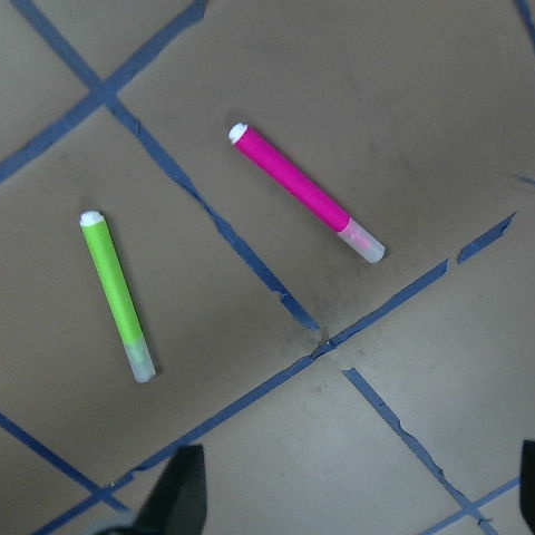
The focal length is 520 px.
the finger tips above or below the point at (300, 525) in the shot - above
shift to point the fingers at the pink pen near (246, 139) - 60 millimetres to the left, then 123 millimetres up
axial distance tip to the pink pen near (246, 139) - 176 millimetres
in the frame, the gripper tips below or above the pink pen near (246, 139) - below
